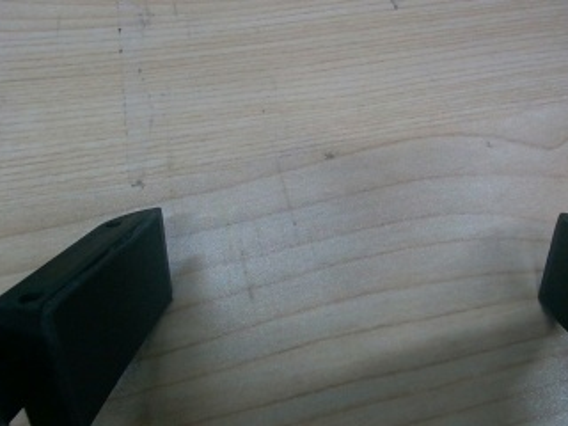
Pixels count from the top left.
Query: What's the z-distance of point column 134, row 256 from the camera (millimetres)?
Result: about 75 millimetres
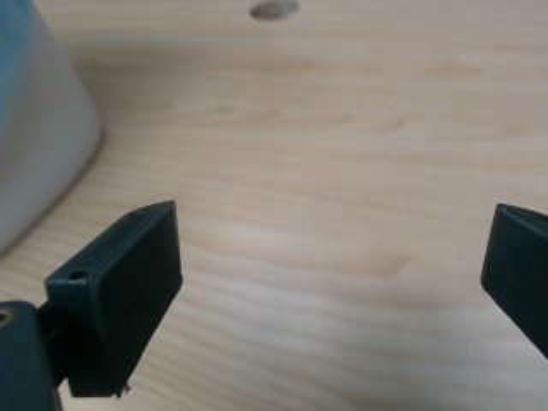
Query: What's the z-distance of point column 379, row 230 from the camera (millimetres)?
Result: about 181 millimetres
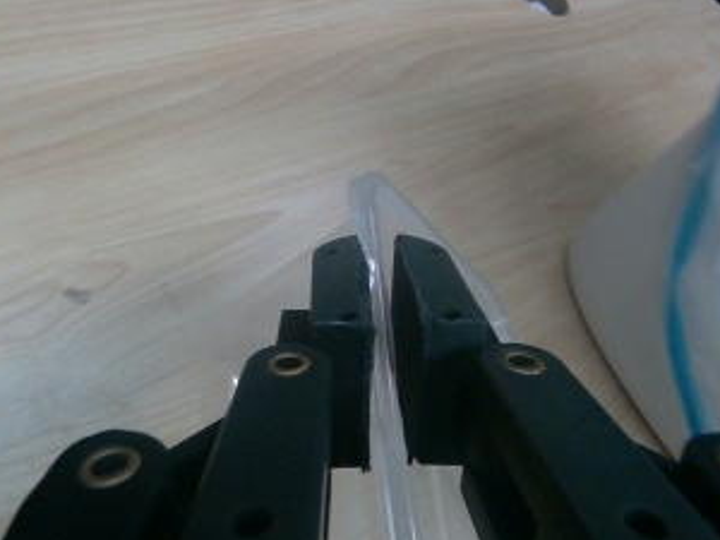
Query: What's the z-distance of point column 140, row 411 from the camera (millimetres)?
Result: about 179 millimetres
